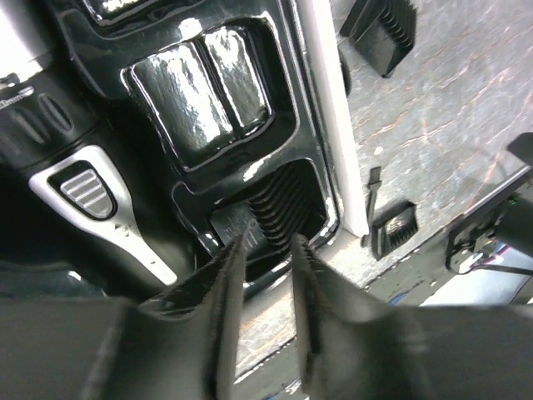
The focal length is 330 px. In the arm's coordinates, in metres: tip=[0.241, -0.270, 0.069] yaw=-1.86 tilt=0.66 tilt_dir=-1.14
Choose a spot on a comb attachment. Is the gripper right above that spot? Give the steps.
Comb attachment: at (283, 201)
Going straight down, the gripper lands at: (253, 228)
Gap right in the image ≈ 0.014 m
Gap up in the image ≈ 0.013 m
Image right, in the arm's axes = (cos(yaw), sin(yaw)) = (cos(-1.86), sin(-1.86)) = (-0.285, -0.958)
Image up, in the arm's axes = (-sin(yaw), cos(yaw)) = (0.958, -0.285)
Move = gap right * image right + gap up * image up = 0.014 * (-0.285, -0.958) + 0.013 * (0.958, -0.285) = (0.008, -0.017) m
New position = tip + move = (0.241, -0.270) + (0.008, -0.017) = (0.249, -0.287) m
Distance to move = sqrt(0.008^2 + (-0.017)^2) = 0.019 m
Lined up (within 0.02 m)? 0.019 < 0.02, so yes
